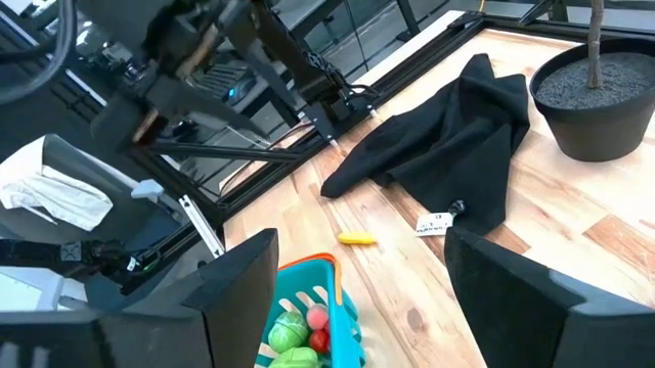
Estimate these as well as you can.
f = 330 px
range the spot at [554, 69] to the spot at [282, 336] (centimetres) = 47
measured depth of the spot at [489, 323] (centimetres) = 8
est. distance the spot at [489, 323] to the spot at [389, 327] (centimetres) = 34
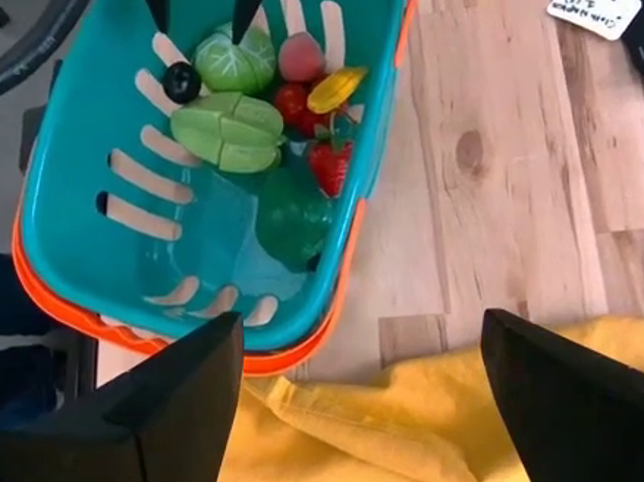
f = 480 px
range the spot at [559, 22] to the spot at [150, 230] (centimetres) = 31
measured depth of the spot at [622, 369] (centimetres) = 7
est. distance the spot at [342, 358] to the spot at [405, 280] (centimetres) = 6
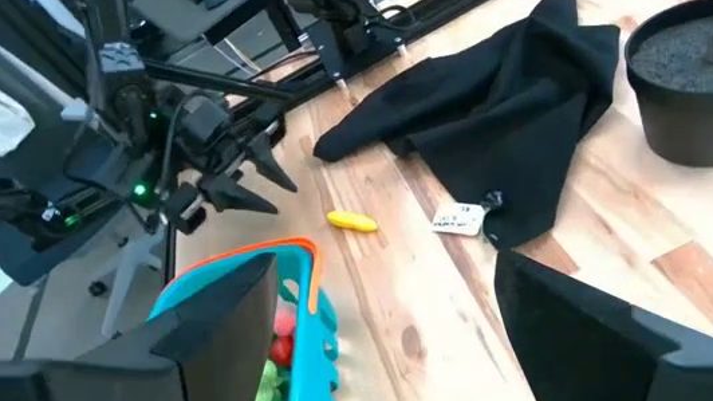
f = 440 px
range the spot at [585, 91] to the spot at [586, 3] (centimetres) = 20
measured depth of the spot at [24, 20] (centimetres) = 54
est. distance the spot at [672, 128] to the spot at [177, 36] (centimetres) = 97
